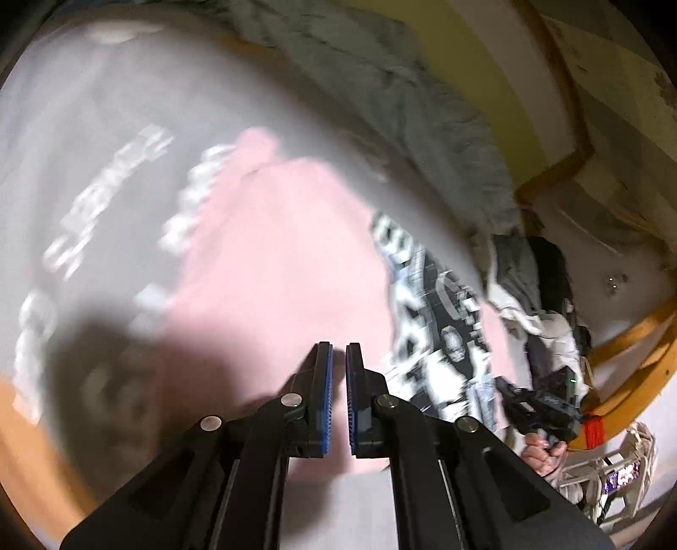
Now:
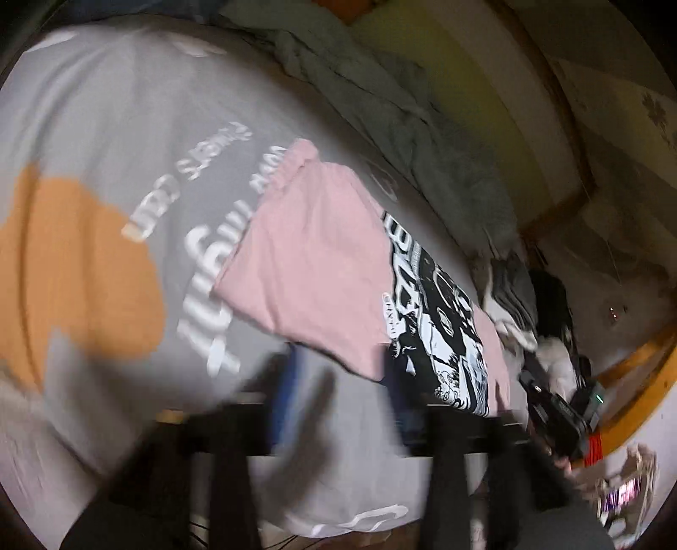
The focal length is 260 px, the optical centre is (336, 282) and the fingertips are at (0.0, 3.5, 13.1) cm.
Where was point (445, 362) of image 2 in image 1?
[455, 399]
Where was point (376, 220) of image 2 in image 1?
[364, 236]
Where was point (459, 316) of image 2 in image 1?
[465, 325]
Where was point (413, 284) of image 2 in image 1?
[420, 318]
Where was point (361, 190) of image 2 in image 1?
[341, 194]
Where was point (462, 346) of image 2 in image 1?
[470, 366]
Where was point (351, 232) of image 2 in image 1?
[331, 276]
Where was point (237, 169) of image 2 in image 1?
[141, 223]
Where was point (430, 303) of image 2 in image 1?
[437, 328]
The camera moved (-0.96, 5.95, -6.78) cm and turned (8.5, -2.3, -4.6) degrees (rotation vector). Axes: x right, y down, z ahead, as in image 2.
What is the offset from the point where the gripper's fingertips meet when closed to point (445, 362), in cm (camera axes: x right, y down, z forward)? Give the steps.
In image 1: (455, 399)
Lens distortion: too large to triangulate
Depth ≈ 24.3 cm
Right of the camera ≈ 11.3 cm
Down from the camera ≈ 8.3 cm
From the fingertips = (right, down, depth) − fingertips = (11.3, 8.3, 24.3) − (0.0, 3.5, 13.1) = (11.3, 4.8, 11.2) cm
Would closing now pinch that exact spot? no
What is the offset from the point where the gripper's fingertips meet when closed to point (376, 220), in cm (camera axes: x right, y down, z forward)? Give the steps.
In image 1: (364, 236)
Lens distortion: small
Without the rotation = (364, 236) rotated by (-8.5, 2.3, 4.6) degrees = (376, 278)
Parallax in y = 278 − 220 = 58 px
Pixels from centre = 278 − 282 = -4 px
Depth = (focal length × move down − pixels from centre × move ahead) ÷ parallax = (260 × 5.95 − (-4) × (-6.78)) ÷ 58 = (1547 − 27.12) ÷ 58 = 1519.88 ÷ 58 = 26.2 cm
Right of the camera ≈ 4.1 cm
Down from the camera ≈ -6.5 cm
From the fingertips = (right, down, depth) − fingertips = (4.1, -6.5, 26.2) − (0.0, 3.5, 13.1) = (4.1, -10.0, 13.1) cm
Would closing now pinch that exact spot? no
